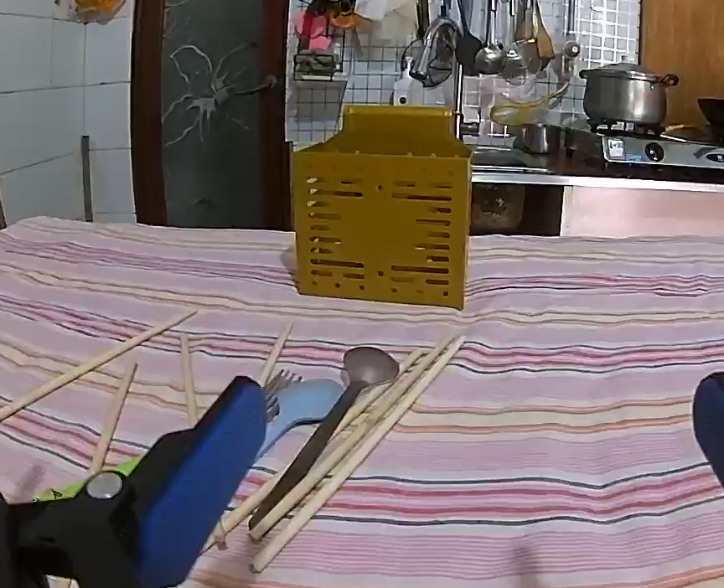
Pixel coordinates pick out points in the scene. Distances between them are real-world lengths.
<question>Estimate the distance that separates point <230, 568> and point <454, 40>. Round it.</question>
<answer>1.5m</answer>
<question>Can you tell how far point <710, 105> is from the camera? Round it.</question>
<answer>1.2m</answer>
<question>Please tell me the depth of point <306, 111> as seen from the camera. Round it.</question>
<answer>1.7m</answer>
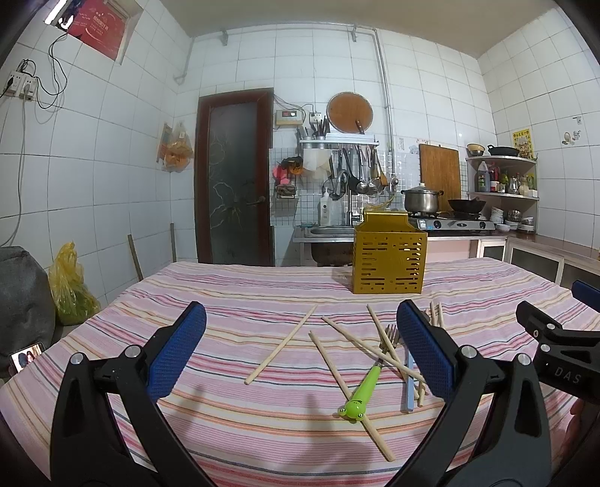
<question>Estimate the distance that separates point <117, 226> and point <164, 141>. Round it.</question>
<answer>0.8m</answer>
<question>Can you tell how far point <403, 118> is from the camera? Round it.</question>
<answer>1.6m</answer>
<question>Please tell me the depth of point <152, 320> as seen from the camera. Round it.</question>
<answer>0.3m</answer>
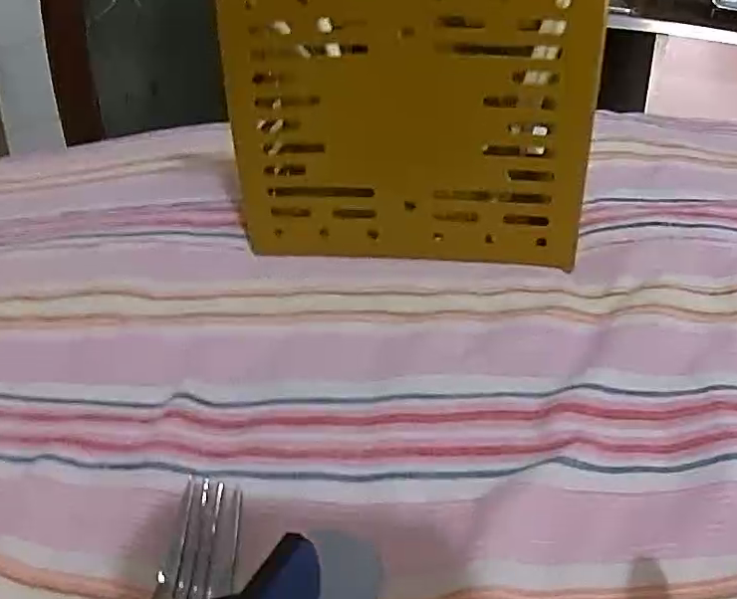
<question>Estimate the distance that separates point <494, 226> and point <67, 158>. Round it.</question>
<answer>0.3m</answer>
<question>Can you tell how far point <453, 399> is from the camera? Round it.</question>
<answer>0.2m</answer>
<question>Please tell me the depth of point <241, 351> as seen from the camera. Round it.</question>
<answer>0.2m</answer>
